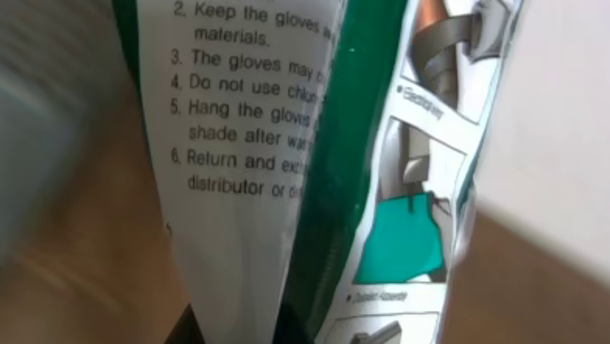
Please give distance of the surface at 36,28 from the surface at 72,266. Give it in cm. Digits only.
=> 23.2
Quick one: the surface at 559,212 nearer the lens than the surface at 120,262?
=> No.
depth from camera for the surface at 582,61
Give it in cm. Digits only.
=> 55.6
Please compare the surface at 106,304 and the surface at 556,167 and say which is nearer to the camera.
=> surface at 106,304
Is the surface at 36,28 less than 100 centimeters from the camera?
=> Yes.
